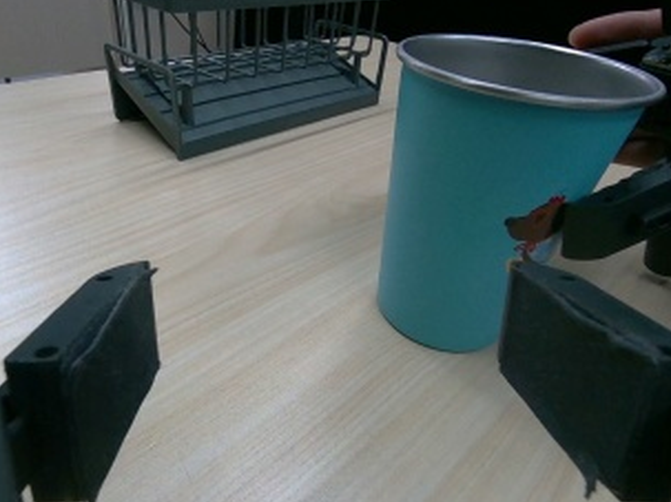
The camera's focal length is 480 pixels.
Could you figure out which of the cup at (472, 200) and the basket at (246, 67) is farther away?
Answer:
The basket.
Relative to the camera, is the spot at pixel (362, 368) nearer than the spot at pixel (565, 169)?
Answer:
No.
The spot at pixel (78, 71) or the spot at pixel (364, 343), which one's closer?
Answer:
The spot at pixel (364, 343).
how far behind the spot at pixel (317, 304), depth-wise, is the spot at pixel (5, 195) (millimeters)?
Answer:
39 millimeters.
